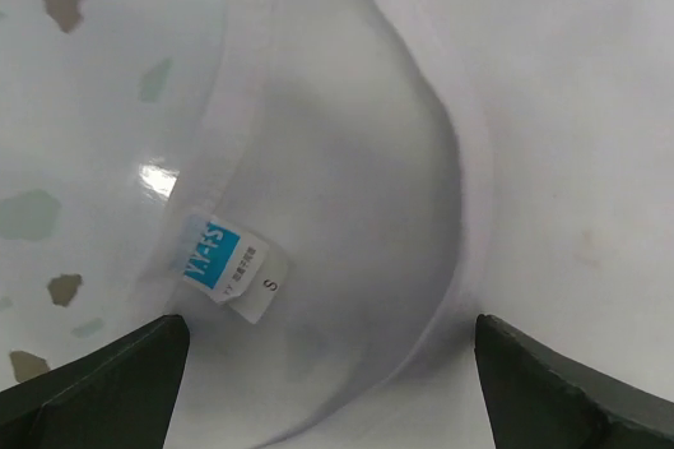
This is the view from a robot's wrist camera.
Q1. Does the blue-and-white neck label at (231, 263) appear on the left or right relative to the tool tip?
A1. left

